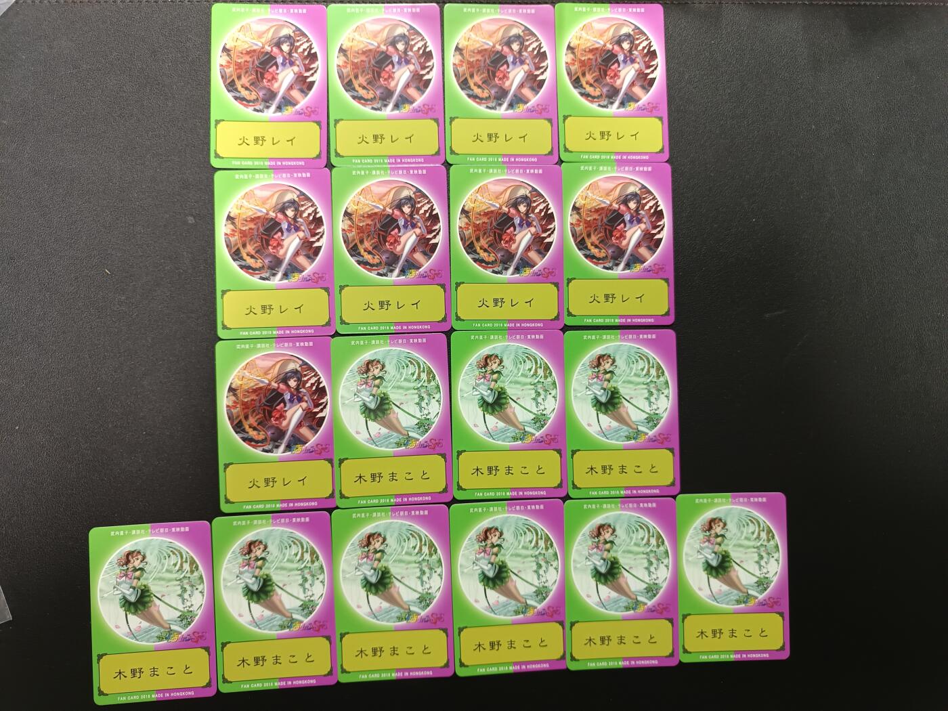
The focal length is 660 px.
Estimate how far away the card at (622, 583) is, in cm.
34.6
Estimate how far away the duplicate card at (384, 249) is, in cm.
34.4
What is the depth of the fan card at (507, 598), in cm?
34.3
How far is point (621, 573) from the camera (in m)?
0.345
